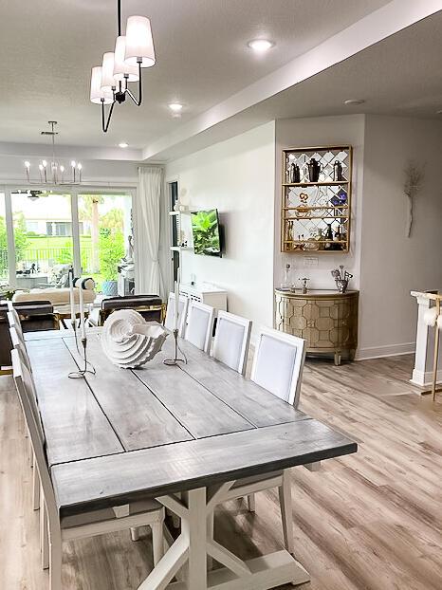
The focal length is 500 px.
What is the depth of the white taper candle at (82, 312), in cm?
259.7
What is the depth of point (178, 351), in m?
2.854
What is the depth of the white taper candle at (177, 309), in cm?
356.3
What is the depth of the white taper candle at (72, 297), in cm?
271.5
